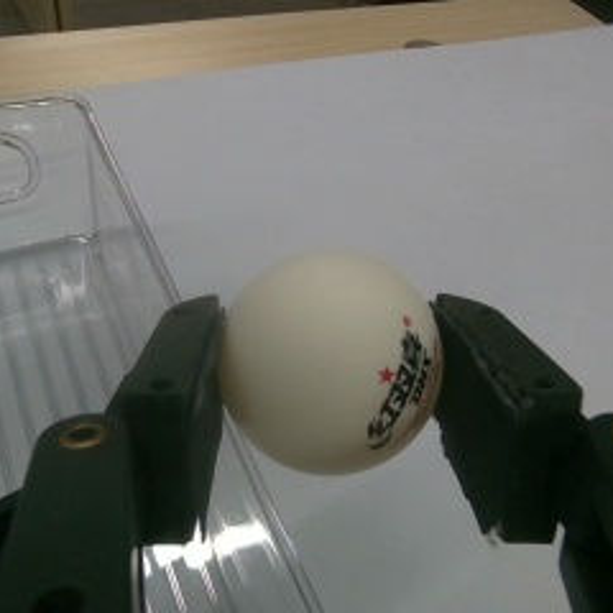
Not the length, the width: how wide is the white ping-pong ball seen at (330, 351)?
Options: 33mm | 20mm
33mm
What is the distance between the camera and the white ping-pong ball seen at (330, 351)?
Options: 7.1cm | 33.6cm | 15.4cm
7.1cm
